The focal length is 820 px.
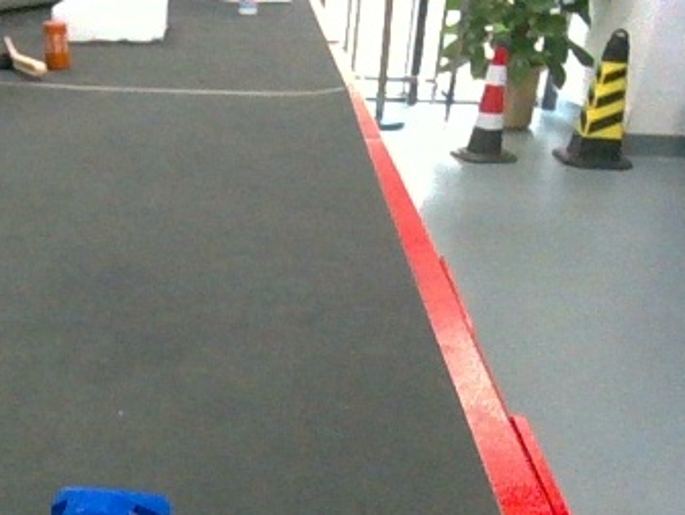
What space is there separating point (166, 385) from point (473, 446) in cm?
20.3

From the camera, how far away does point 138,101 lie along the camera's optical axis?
134.9 centimetres

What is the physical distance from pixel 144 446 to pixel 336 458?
4.48 inches

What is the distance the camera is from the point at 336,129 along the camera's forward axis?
1238mm

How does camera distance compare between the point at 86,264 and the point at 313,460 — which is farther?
the point at 86,264

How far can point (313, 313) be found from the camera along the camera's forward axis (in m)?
0.665

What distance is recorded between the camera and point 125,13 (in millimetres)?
1901

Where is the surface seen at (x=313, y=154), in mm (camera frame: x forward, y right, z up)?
(1101, -41, 133)

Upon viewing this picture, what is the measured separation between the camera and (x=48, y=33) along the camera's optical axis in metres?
1.545

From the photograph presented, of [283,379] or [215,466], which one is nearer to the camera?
[215,466]

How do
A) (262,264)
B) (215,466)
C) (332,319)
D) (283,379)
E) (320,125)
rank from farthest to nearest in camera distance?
(320,125), (262,264), (332,319), (283,379), (215,466)

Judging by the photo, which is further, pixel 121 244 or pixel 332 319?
pixel 121 244

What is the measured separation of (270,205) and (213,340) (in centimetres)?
32.8

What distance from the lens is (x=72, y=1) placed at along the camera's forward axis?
192.6 centimetres

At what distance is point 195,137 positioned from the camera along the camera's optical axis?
1.142 meters

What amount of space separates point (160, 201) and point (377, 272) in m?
0.284

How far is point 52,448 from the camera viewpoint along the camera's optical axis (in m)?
0.456

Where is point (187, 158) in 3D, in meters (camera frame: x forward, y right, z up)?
(1.056, -0.201, 0.127)

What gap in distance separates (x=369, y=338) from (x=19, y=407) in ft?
0.863

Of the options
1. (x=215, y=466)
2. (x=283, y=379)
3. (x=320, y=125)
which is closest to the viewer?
(x=215, y=466)

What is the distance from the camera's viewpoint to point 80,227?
2.667ft

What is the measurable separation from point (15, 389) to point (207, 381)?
5.07 inches

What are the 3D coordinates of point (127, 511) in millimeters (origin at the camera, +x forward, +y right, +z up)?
(281, -77, -92)
